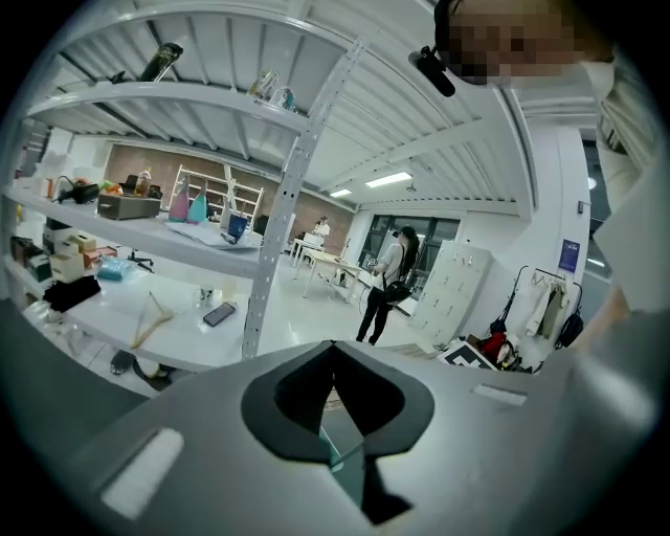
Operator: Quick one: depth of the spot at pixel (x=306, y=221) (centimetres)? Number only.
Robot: 522.9
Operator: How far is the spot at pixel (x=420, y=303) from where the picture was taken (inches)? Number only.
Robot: 112.7
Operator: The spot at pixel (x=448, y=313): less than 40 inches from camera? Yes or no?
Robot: No.
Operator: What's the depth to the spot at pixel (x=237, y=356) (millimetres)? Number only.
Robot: 521
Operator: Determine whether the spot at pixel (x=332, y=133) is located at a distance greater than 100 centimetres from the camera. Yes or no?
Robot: Yes.
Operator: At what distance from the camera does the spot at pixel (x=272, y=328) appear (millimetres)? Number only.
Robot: 1686
